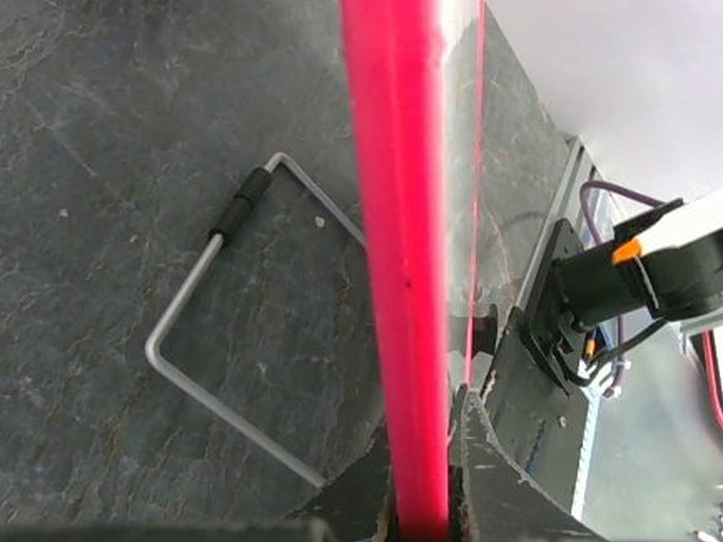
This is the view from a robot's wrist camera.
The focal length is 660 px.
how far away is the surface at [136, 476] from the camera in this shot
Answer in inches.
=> Roughly 9.0 in from the viewpoint.
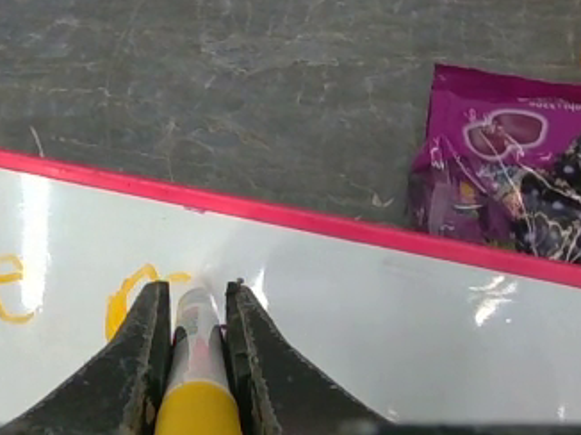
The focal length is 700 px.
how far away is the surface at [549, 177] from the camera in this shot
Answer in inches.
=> Roughly 13.3 in from the viewpoint.
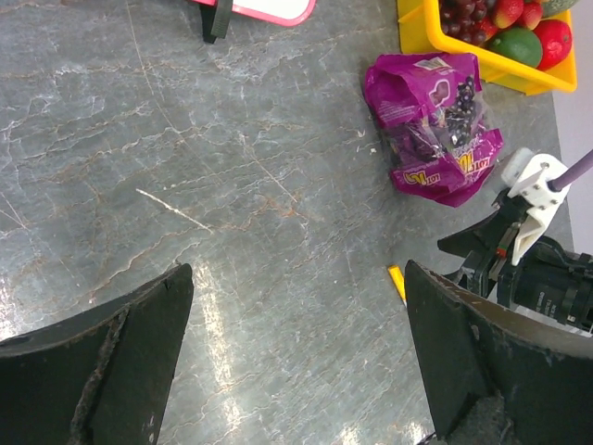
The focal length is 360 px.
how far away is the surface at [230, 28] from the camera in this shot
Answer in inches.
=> Roughly 12.9 in from the viewpoint.
